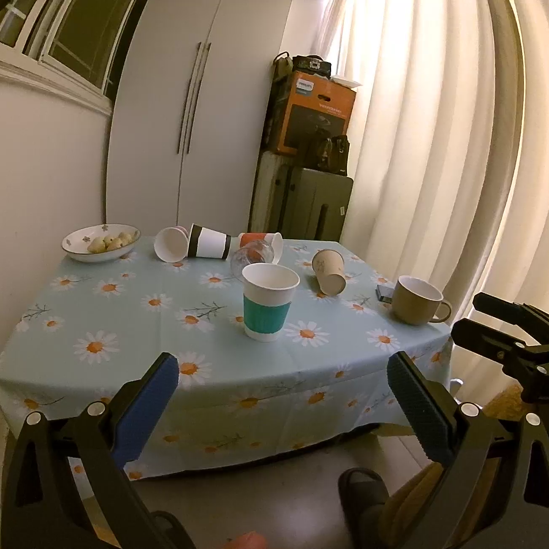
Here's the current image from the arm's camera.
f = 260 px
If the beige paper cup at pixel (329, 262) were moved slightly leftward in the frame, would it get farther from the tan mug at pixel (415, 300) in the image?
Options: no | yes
yes

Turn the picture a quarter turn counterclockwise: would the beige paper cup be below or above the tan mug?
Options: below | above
below

